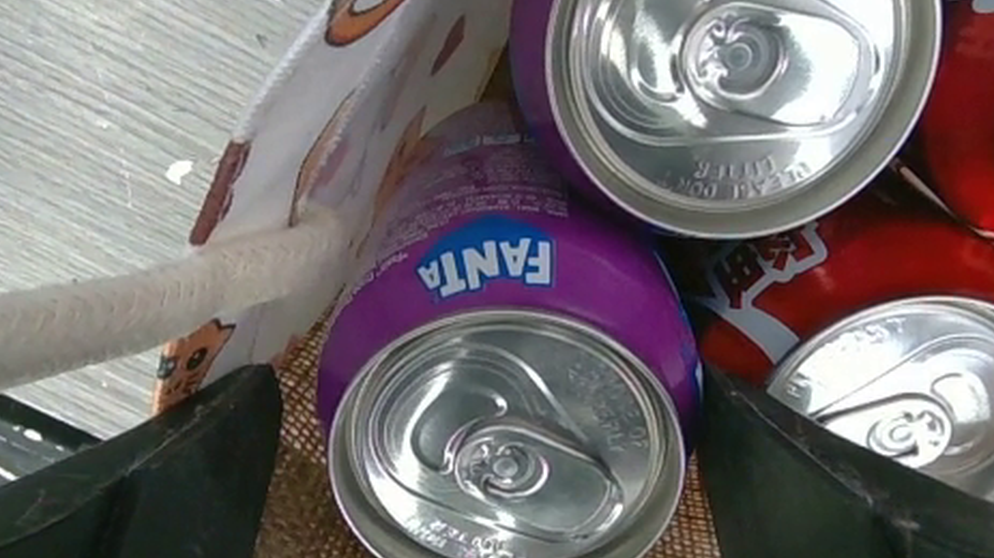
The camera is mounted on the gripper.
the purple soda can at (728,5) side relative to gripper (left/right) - right
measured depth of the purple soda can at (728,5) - 0.114 m
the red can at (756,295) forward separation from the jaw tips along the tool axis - 0.010 m
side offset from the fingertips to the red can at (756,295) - 0.047 m to the right
